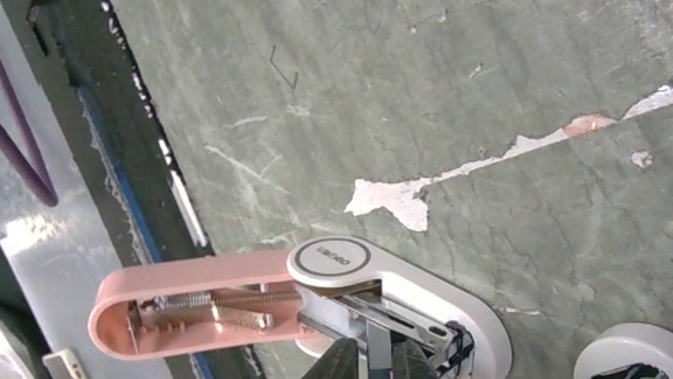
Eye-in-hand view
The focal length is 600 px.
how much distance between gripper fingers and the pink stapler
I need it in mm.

Approximately 26 millimetres.

